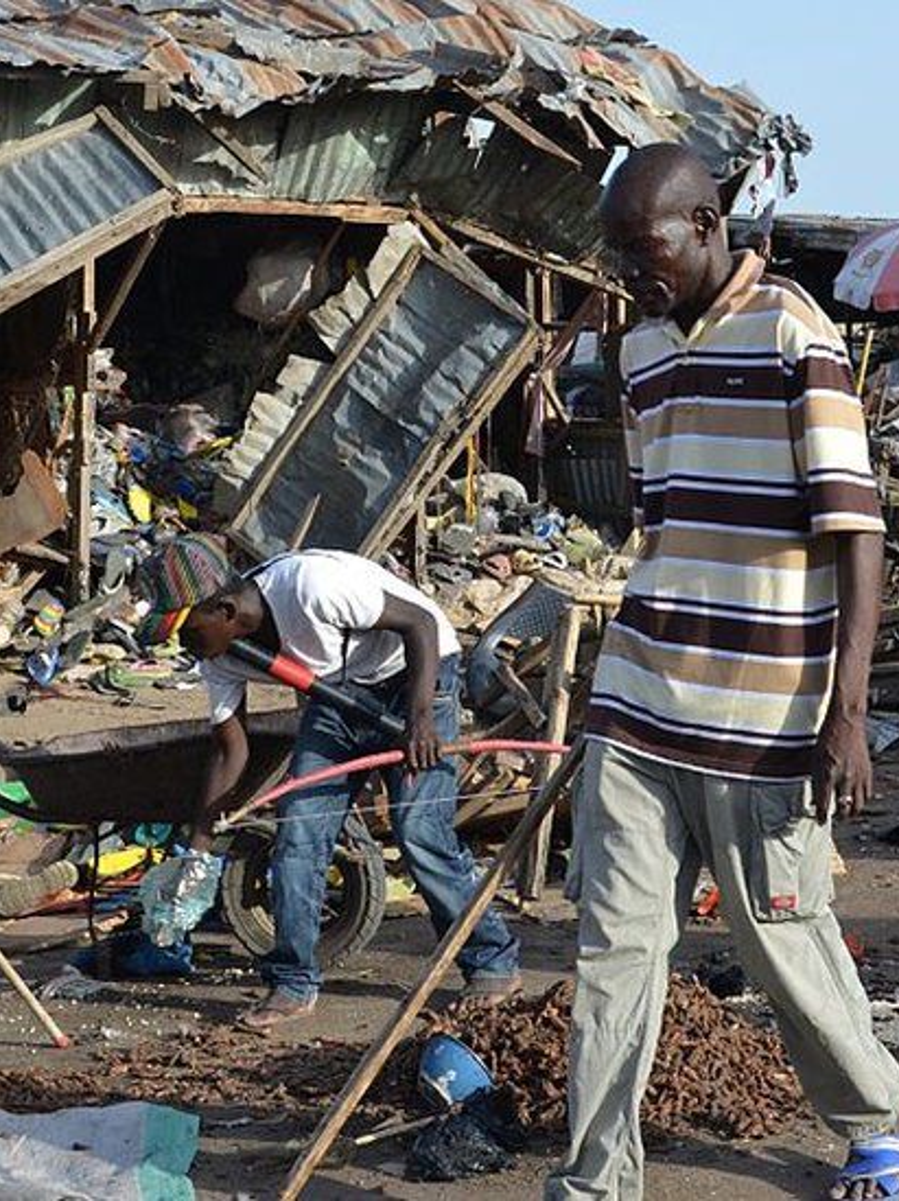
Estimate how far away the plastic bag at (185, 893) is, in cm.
662.1
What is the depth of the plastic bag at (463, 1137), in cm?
498.4
